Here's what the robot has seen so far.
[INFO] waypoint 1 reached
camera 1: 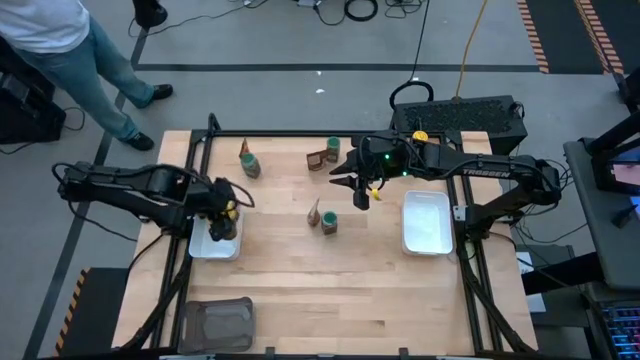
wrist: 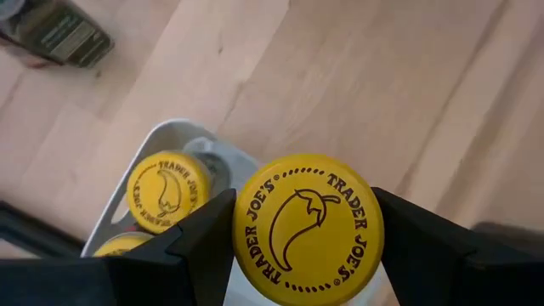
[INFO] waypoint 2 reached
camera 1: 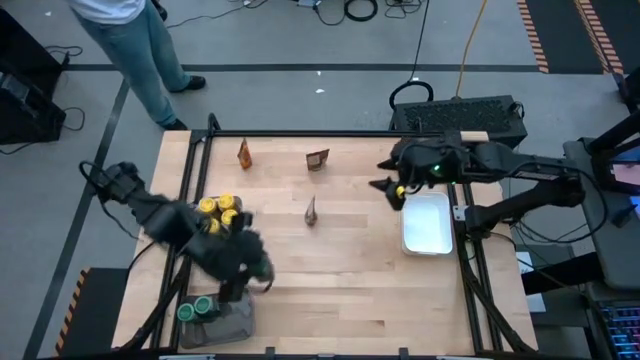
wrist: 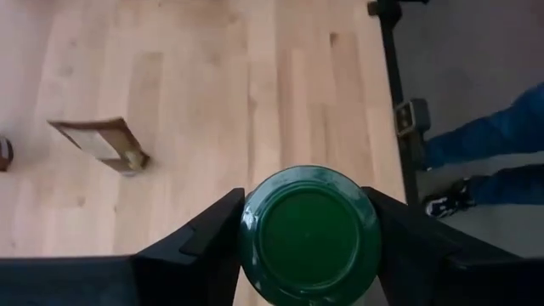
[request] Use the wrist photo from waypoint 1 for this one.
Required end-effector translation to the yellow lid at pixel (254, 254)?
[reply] left by 1.6 centimeters, then down by 0.1 centimeters, then back by 2.9 centimeters
